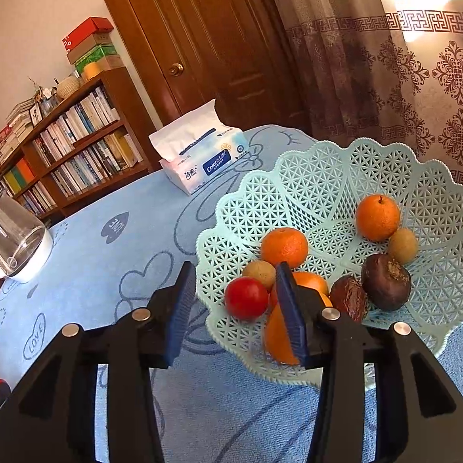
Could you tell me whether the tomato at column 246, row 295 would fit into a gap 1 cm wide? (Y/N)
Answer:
N.
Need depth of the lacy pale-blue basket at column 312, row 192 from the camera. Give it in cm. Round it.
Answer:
24 cm.
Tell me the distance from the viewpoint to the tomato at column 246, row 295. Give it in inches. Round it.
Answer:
6 in.
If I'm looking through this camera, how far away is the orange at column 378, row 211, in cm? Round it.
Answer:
17 cm.
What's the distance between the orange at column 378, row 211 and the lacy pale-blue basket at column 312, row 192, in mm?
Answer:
79 mm.
